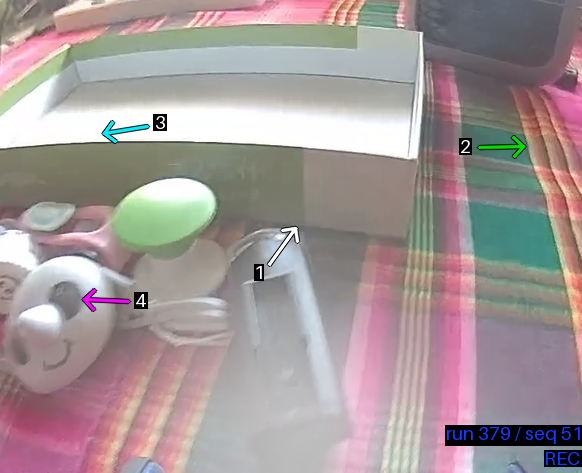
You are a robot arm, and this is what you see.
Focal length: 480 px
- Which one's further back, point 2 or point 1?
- point 2
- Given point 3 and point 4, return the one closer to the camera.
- point 4
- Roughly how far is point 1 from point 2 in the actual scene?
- 0.135 metres
